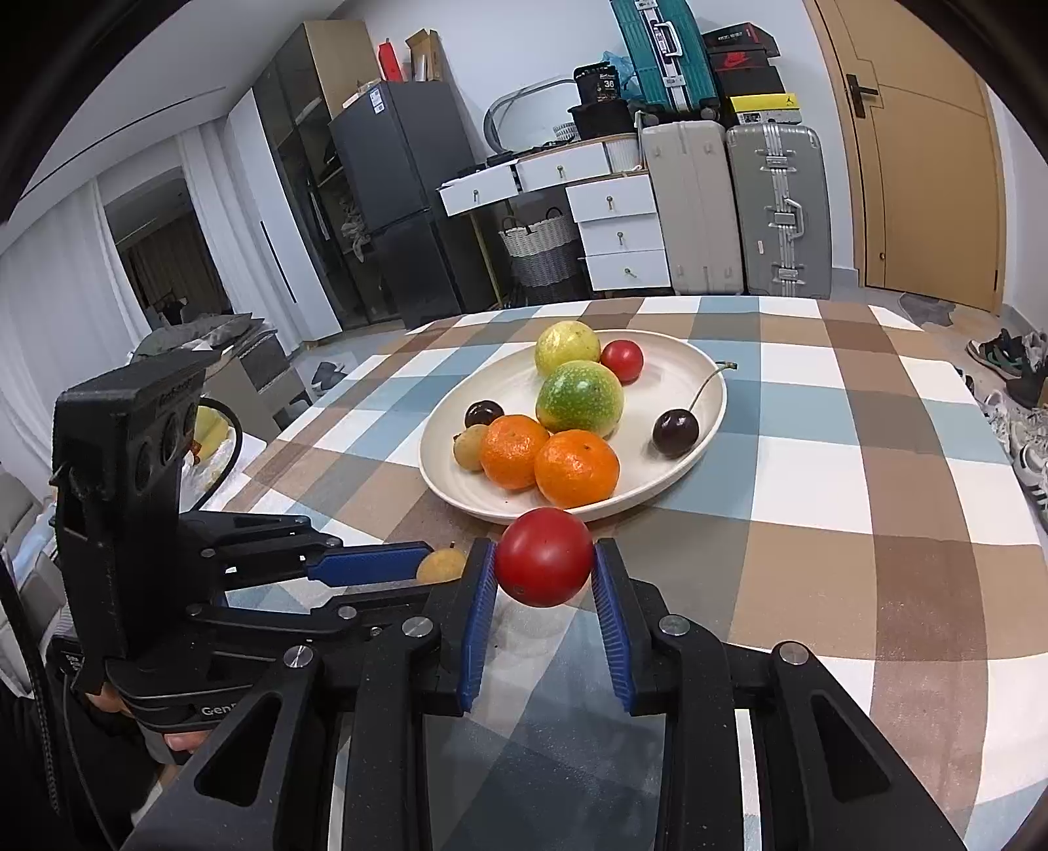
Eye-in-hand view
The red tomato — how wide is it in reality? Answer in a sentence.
The red tomato measures 3.0 centimeters across.
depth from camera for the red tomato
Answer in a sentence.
In camera coordinates, the red tomato has a depth of 11.4 centimeters.
